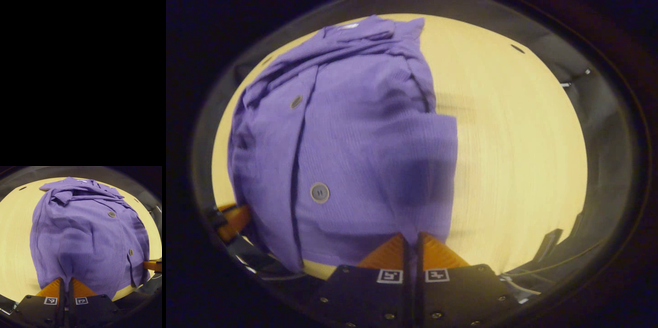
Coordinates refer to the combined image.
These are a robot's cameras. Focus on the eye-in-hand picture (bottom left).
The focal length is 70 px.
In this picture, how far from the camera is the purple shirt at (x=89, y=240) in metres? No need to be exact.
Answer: Around 0.14 m
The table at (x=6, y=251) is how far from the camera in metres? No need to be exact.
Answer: Around 0.11 m
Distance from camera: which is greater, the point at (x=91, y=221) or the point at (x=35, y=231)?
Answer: The point at (x=91, y=221)
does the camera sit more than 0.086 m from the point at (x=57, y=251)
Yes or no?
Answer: Yes
